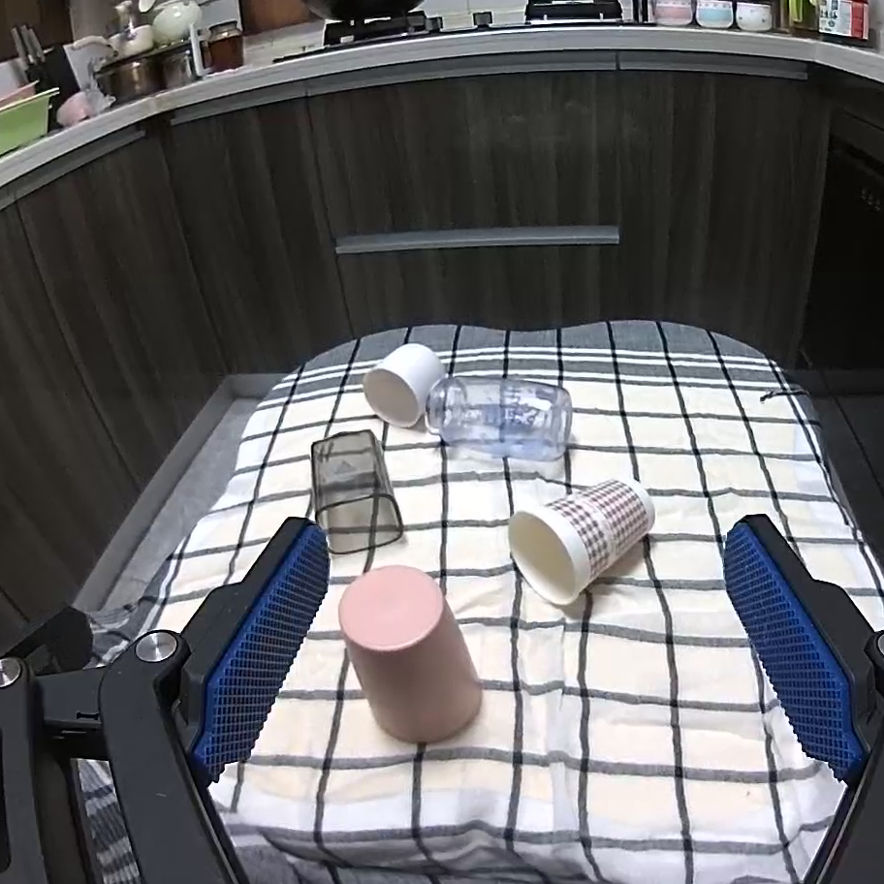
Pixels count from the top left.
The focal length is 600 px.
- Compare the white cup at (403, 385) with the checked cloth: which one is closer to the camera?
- the checked cloth
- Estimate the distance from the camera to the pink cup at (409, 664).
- 27.8 centimeters
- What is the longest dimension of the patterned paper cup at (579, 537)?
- 10.3 centimeters
